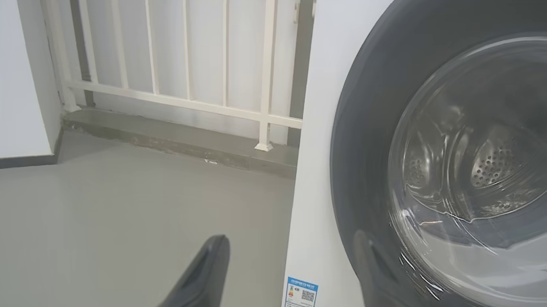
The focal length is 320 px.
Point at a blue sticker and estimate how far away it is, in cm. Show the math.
Location: (301, 298)
Edge pixels: (284, 296), (315, 302)
Apparent span = sqrt((315 - 284)^2 + (302 - 296)^2) = 32 px
True span: about 6.5 cm
Distance from the camera = focal length * true span / apparent span = 320 * 6.5 / 32 = 65.0 cm
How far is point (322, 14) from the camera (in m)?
0.428
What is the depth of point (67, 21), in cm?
146.4
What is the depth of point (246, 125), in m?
1.506
